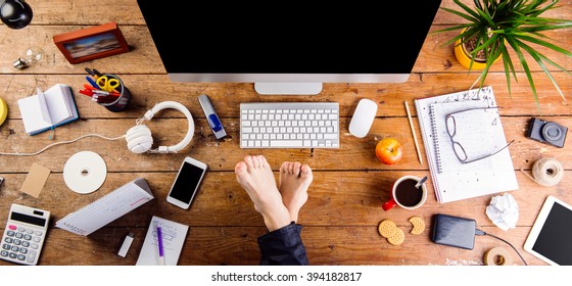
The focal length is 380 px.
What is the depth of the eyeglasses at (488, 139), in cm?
111.1
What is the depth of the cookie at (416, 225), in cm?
108.0
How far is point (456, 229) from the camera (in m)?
1.073
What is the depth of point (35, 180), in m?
1.092
